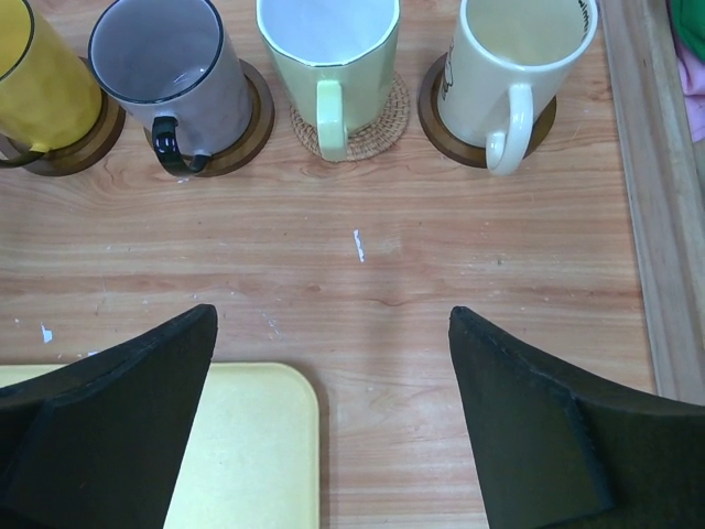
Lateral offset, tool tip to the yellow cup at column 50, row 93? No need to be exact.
Roughly 21 centimeters to the left for the yellow cup at column 50, row 93.
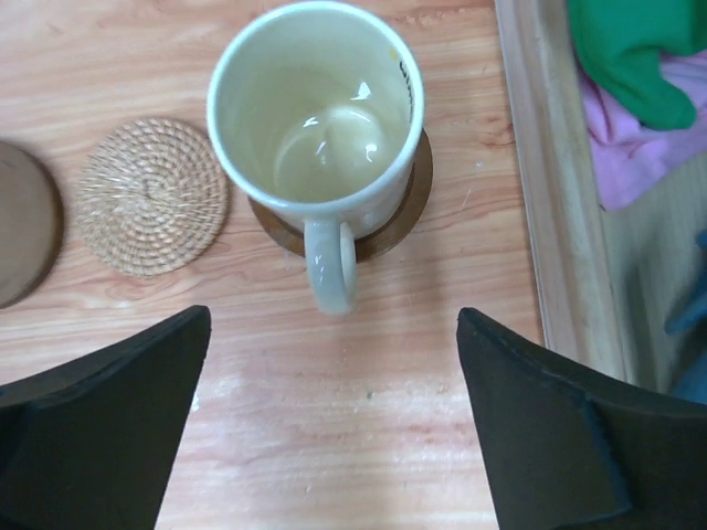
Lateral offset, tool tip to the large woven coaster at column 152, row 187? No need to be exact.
Roughly 11 centimeters to the left for the large woven coaster at column 152, row 187.
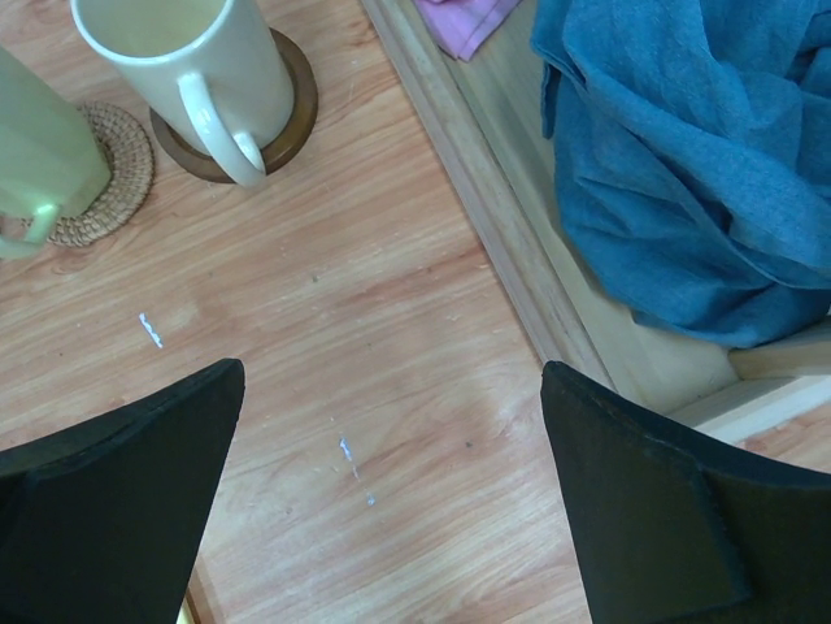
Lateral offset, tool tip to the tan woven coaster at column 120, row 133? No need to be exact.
Roughly 19 centimeters to the left for the tan woven coaster at column 120, row 133.
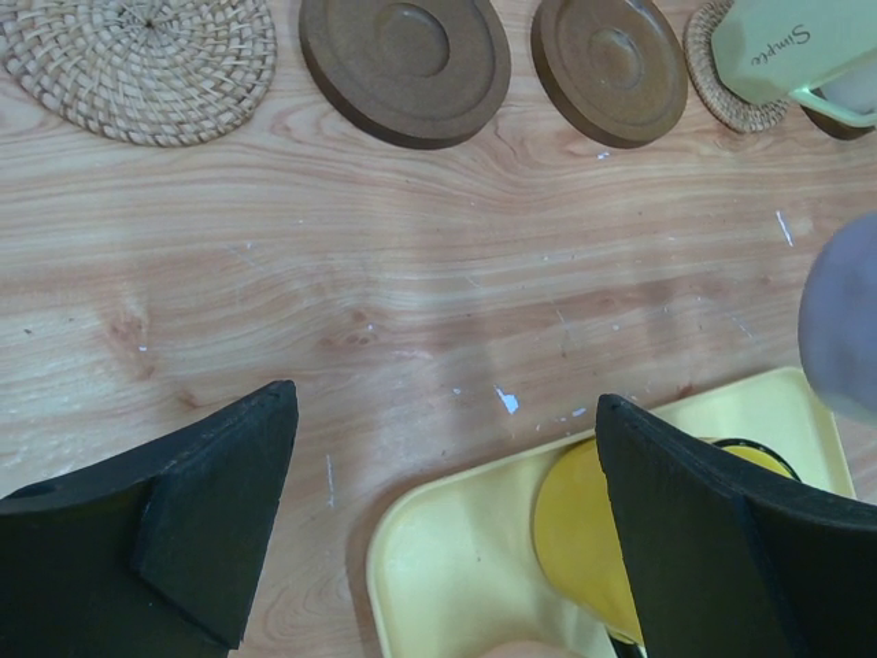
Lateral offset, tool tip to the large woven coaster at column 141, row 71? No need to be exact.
Roughly 13 centimeters to the left for the large woven coaster at column 141, row 71.
